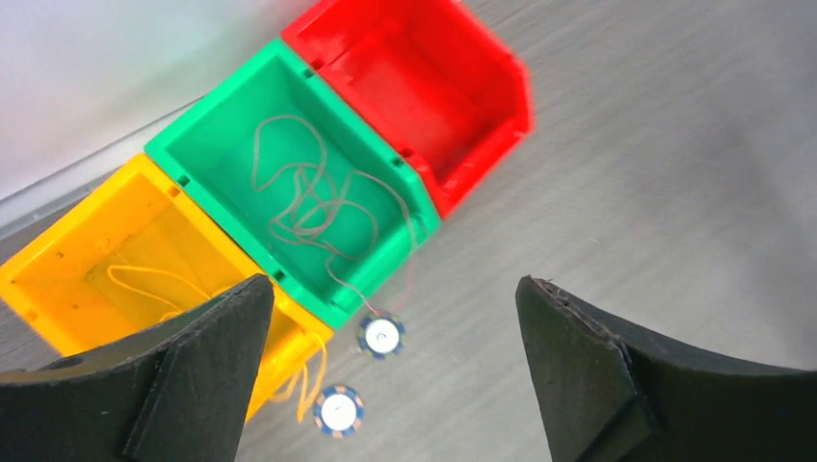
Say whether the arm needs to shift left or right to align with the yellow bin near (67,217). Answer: Left.
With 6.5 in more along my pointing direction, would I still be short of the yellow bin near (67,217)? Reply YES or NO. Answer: NO.
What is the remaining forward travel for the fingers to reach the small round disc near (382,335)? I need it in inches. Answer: About 3.1 in.
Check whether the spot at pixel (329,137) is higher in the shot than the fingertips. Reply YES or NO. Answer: YES.
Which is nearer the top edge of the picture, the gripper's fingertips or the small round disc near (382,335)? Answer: The gripper's fingertips.
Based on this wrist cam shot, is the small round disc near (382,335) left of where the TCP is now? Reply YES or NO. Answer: YES.
